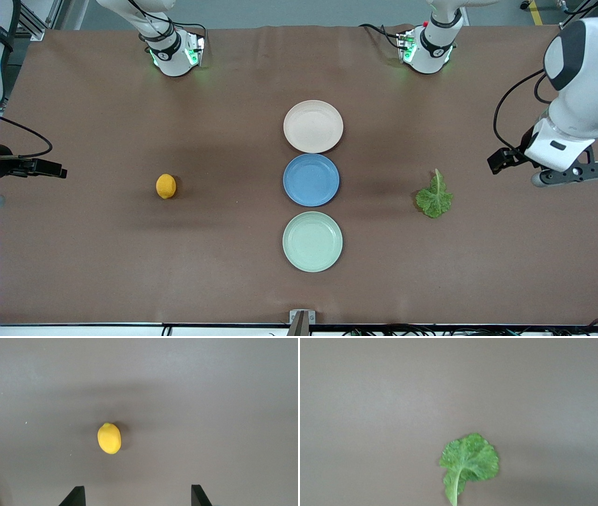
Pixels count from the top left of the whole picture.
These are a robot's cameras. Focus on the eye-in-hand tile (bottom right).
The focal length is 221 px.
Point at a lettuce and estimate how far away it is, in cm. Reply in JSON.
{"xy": [469, 463], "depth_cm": 49.9}
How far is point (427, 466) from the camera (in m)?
0.531
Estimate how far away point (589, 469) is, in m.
0.481
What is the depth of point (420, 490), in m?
0.538
